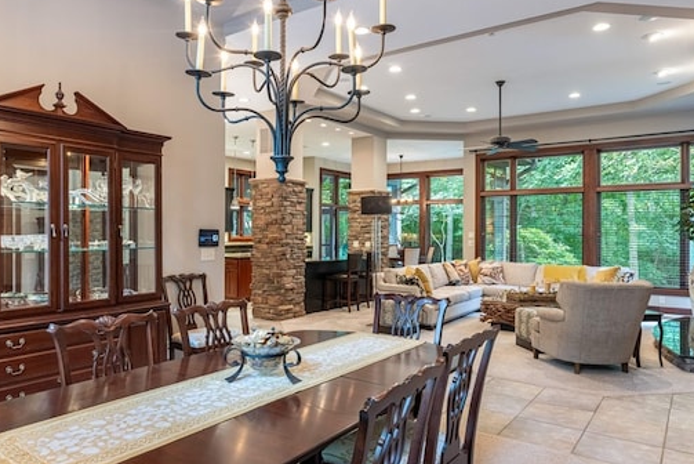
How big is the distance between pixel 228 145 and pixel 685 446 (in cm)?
921

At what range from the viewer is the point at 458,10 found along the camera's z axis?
4.03 meters

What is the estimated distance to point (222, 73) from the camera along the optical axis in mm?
2498

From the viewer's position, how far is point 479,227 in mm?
10308

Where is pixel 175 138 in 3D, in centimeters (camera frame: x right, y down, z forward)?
(-141, -76, 392)

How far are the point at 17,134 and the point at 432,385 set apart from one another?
2.59m

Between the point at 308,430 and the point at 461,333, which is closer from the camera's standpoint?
the point at 308,430

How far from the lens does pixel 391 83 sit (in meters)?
7.11

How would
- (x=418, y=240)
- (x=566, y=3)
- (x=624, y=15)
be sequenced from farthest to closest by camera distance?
(x=418, y=240) > (x=624, y=15) > (x=566, y=3)

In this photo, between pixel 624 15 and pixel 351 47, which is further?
pixel 624 15

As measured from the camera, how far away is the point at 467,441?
2247 mm

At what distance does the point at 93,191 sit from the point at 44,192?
31cm

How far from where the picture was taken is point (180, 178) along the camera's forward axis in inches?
155

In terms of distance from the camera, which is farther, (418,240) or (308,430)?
(418,240)

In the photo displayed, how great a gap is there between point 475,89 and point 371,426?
23.2ft

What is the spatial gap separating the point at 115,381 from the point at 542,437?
275 cm

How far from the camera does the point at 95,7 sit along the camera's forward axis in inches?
133

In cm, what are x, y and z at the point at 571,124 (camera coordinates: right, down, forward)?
(410, -196, 926)

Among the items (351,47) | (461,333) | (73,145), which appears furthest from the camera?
(461,333)

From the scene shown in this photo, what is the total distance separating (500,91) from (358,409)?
6730 mm

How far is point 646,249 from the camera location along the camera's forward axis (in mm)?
8814

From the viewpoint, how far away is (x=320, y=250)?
13.2 m

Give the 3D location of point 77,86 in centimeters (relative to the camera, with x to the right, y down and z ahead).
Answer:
(-187, -101, 327)
